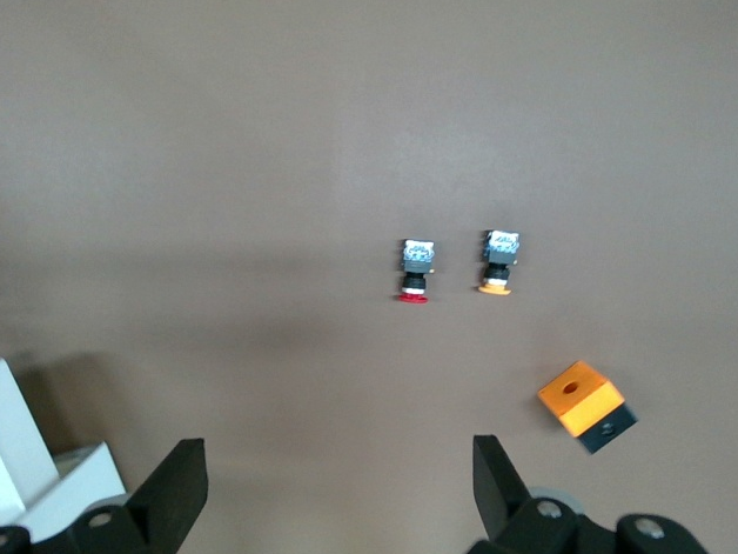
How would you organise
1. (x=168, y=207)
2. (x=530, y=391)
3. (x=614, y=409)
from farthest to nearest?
(x=530, y=391)
(x=168, y=207)
(x=614, y=409)

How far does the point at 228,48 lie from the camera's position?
1.756 ft

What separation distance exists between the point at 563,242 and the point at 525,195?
7.8 cm

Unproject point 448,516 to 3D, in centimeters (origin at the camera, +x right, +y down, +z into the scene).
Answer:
(11.3, 34.0, 63.9)

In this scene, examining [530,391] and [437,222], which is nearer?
[437,222]

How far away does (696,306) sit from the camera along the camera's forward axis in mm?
585

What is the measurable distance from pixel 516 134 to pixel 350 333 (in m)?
0.321

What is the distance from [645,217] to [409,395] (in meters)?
0.378

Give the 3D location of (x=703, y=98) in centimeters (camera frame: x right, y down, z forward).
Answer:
(40.3, -21.5, 54.4)

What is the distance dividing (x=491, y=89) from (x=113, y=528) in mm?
562

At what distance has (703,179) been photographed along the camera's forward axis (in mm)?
559

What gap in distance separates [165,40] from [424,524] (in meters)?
0.715

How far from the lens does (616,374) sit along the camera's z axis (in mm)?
601

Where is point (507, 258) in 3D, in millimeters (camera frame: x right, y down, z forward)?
(167, -23, 548)

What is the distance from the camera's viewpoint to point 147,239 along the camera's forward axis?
57.2 cm

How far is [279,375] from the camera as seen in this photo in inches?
23.66

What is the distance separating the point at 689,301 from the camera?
23.01 inches

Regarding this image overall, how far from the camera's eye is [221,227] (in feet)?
1.869

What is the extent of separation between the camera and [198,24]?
0.531 m

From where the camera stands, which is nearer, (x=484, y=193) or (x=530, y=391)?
(x=484, y=193)

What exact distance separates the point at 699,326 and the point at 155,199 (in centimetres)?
71.8

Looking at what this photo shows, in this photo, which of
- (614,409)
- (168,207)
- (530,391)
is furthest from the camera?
(530,391)
